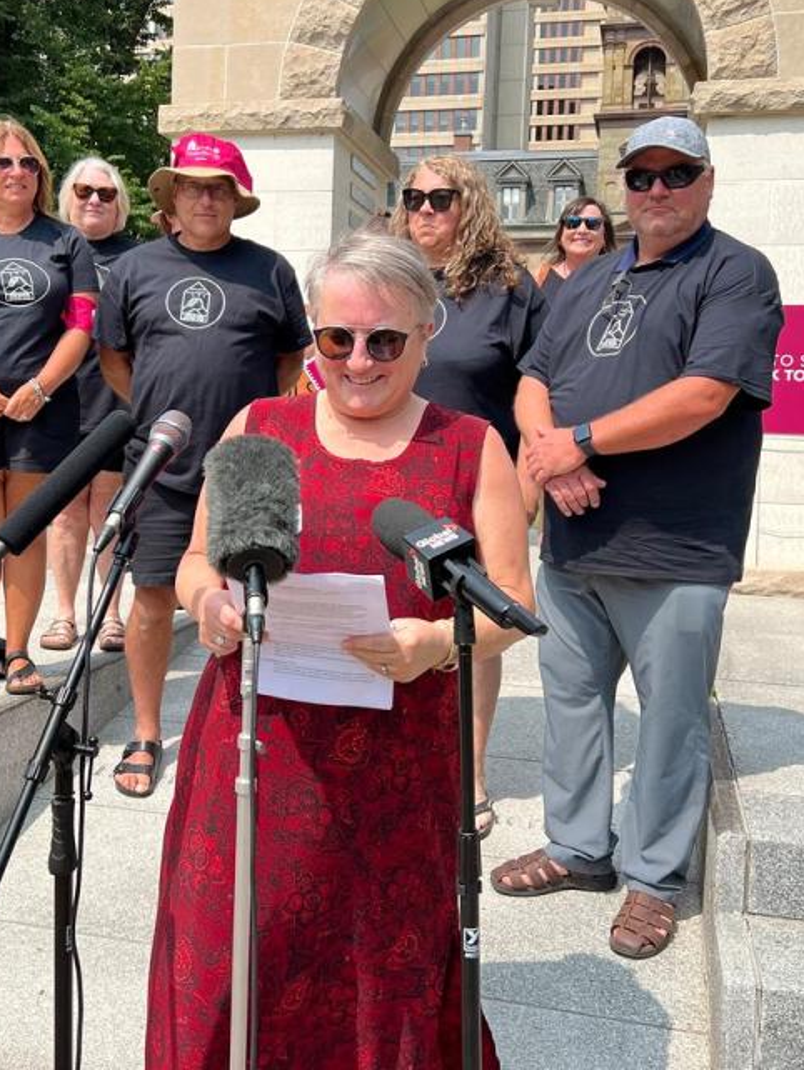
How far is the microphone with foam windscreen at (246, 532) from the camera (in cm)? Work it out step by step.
Edge pixels: (264, 435), (264, 608)
True size across the line of sight ≈ 26.4 cm
Apparent size = 608 − 435 = 173 px
Focal length ≈ 1160 px
Distance = focal length × true size / apparent size = 1160 × 26.4 / 173 = 177.0 cm
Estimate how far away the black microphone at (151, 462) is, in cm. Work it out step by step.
Edge pixels: (181, 412), (96, 549)
True size across the line of sight ≈ 30.2 cm
Apparent size = √((181 − 96)² + (549 − 412)²) = 161 px
Distance = focal length × true size / apparent size = 1160 × 30.2 / 161 = 217.6 cm
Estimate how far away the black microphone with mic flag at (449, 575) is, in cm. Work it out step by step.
Edge pixels: (375, 509), (546, 631)
True size across the line of sight ≈ 31.7 cm
Apparent size = √((546 − 375)² + (631 − 509)²) = 210 px
Distance = focal length × true size / apparent size = 1160 × 31.7 / 210 = 175.1 cm
